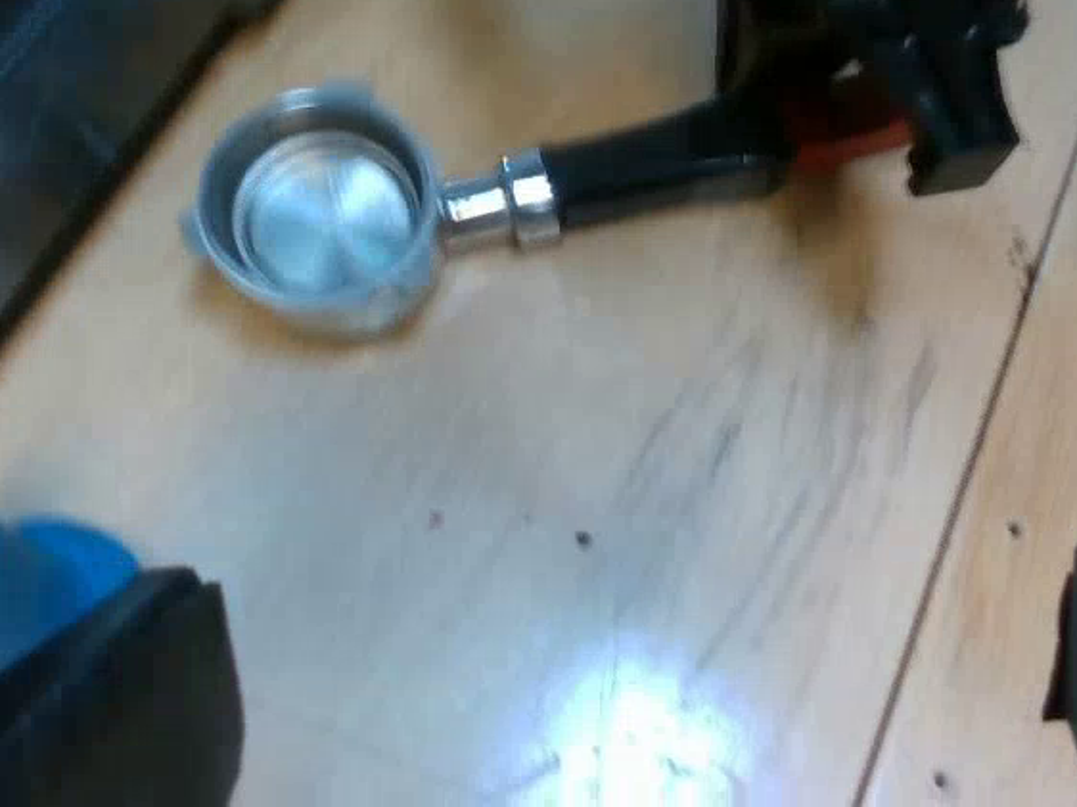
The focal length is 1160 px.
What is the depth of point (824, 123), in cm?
32.9
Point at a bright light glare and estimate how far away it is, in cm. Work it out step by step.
Location: (633, 731)
Endpoints: (543, 733), (742, 733)
Size in pixels = 742 − 543 = 199 px
Actual size ≈ 4.9 cm
Distance from the camera = focal length × actual size ÷ size in pixels = 1160 × 4.9 ÷ 199 = 28.6 cm
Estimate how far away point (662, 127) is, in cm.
32.8
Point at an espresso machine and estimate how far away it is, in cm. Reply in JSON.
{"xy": [115, 2], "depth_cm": 30.0}
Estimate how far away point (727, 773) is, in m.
0.28
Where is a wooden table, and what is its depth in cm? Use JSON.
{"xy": [767, 462], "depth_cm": 31.5}
